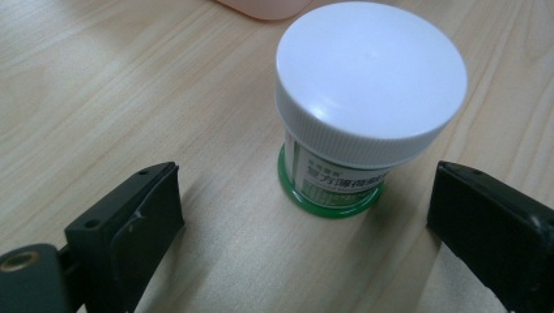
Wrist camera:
Operator: Along the viewing direction, how far away is pixel <520, 133>?
a. 11.7 centimeters
b. 5.3 centimeters
c. 2.4 centimeters
Robot: a
Operator: Give the depth of pixel <260, 286> relative to the camera.
a. 9.0 centimeters
b. 3.9 centimeters
c. 2.5 centimeters
d. 5.9 centimeters
Robot: a
Operator: I'm trying to figure out if pixel <133, 167> or the jar at <365, 98> is closer to the camera. Which?
a. the jar at <365, 98>
b. pixel <133, 167>
Robot: a
